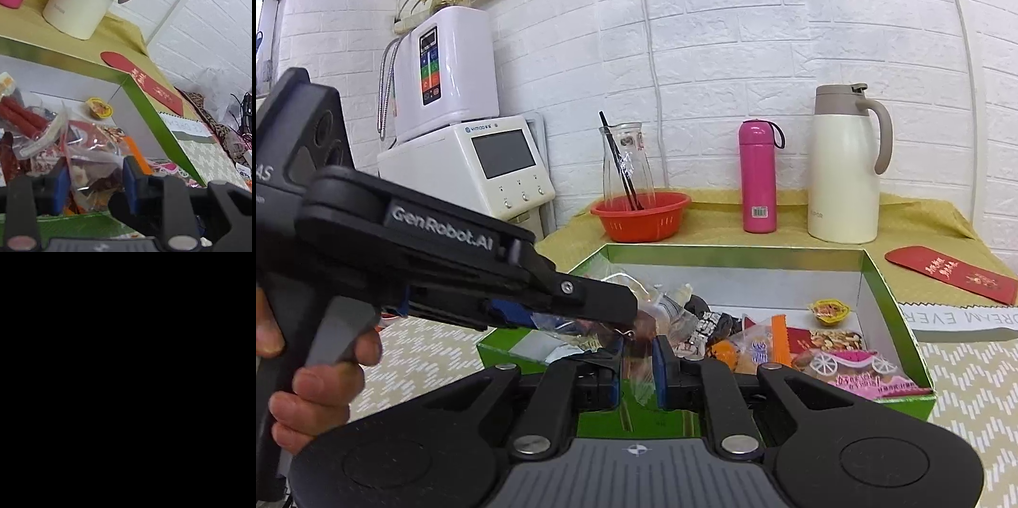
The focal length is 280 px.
Q1. What's the 3D distance the spot at pixel x=127, y=126 to the jelly cup seen at x=100, y=107? Measure in millimeters. Digits only.
A1. 47

Q2. What's the 3D distance the spot at pixel x=181, y=215 to the spot at pixel x=175, y=203? Measure in millimeters. Digits only.
A2. 7

Q3. What's the 3D distance the spot at pixel x=48, y=149 to the spot at pixel x=185, y=75? Measure in millimeters. Digits only.
A3. 918

